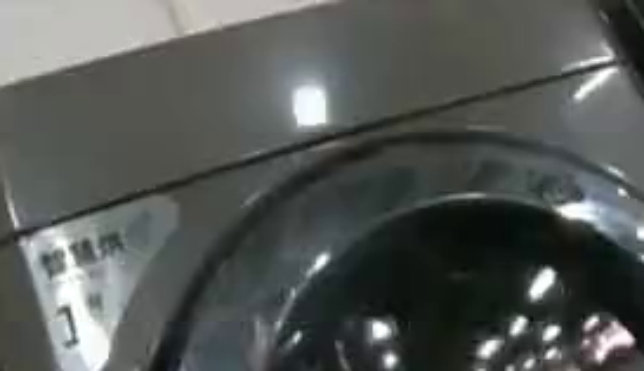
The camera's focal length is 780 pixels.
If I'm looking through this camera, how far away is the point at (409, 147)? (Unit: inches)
26.6 inches
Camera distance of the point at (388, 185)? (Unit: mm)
646 millimetres
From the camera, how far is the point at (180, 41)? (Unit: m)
0.701 metres
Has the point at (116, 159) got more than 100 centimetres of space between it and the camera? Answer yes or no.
no
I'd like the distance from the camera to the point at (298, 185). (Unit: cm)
64.2 centimetres
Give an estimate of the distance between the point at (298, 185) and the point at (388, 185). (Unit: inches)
2.9 inches
